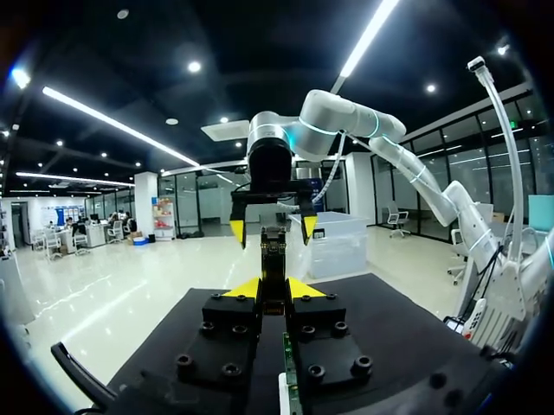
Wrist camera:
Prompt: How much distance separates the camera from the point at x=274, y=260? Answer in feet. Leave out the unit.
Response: 0.4

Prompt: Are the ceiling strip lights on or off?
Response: The ceiling strip lights are on.

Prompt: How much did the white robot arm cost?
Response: Can't tell from the photo.

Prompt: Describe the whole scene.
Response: A wide-angle view shows a bright, open office with a pale shiny floor, a dark ceiling and long strip lights. A white robot arm with glowing light bands reaches in from the right, and a black gripper with yellow-tipped fingers is near the middle. Desks and chairs are in the background on the left, and glass-walled rooms line the back and right.

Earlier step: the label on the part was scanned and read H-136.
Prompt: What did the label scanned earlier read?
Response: The label read H-136.

